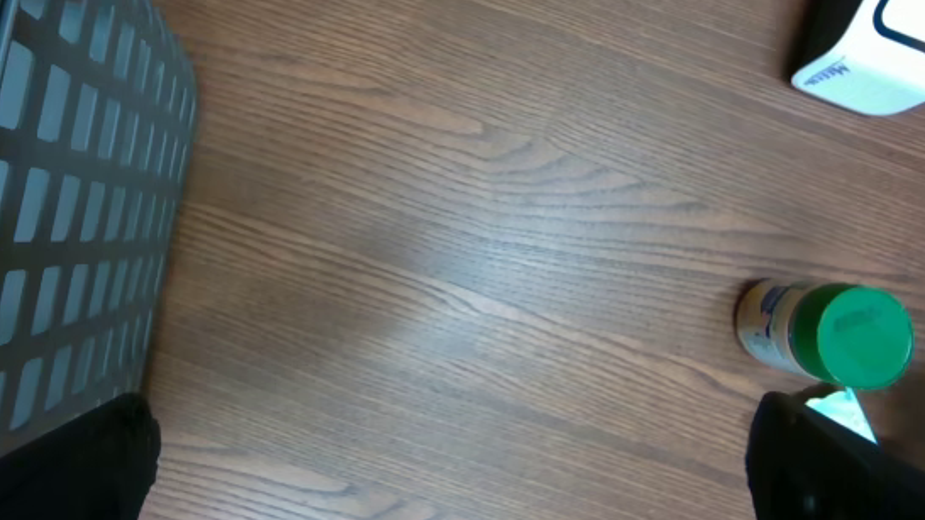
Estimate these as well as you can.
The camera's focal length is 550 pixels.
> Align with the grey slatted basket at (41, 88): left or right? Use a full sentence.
Relative to the end effector, the grey slatted basket falls on the left.
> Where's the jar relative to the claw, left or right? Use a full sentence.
Compared with the jaws, the jar is off to the right.
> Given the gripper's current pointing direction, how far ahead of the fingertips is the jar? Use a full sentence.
To be level with the jar, the gripper must still advance 21.0 centimeters.
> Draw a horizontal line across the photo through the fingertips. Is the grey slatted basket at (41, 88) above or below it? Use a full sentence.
The grey slatted basket at (41, 88) appears above the fingertips in the photo.
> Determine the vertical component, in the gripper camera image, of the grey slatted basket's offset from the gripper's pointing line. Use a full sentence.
The vertical component of the grey slatted basket's offset from the gripper axis, in the wrist image, is 3.7 centimeters up.
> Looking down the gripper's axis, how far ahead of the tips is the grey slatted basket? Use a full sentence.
In the pointing direction, the distance still to close between the jaws and the grey slatted basket is 10.3 centimeters.
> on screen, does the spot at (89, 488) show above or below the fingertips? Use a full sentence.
The spot at (89, 488) appears below the fingertips in the picture.
